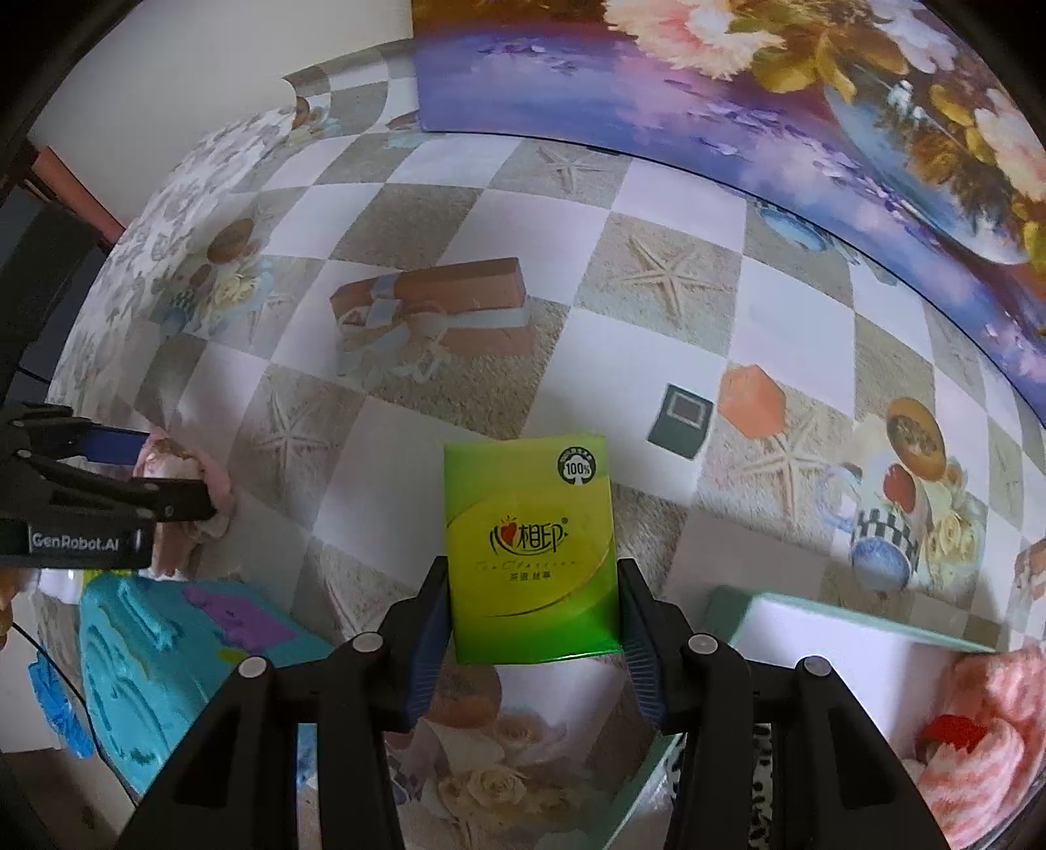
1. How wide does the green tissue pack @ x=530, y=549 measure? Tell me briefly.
4cm
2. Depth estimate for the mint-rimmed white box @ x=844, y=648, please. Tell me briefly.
It's about 11cm away.
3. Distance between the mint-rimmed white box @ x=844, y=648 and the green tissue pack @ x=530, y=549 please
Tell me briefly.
It's about 14cm.
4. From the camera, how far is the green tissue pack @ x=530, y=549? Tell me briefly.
Roughly 10cm.
